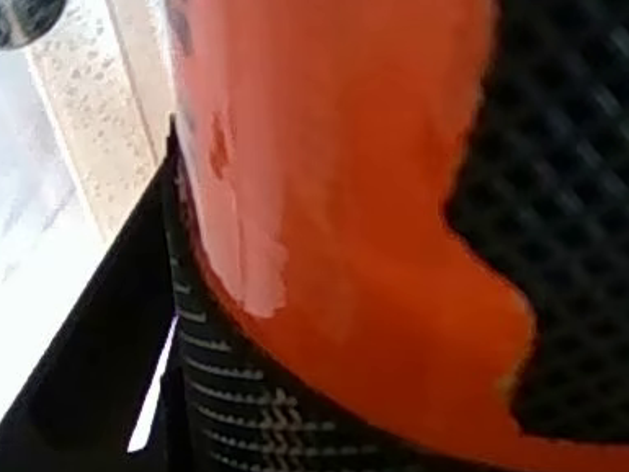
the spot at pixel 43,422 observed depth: 0.09m
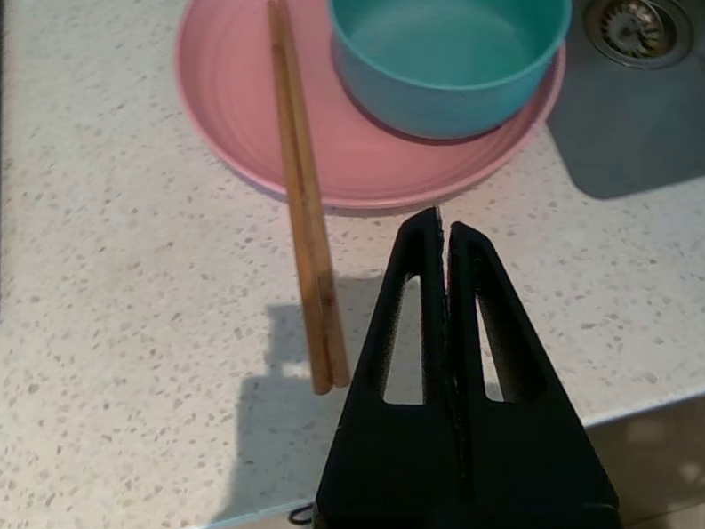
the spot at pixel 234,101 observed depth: 0.31m
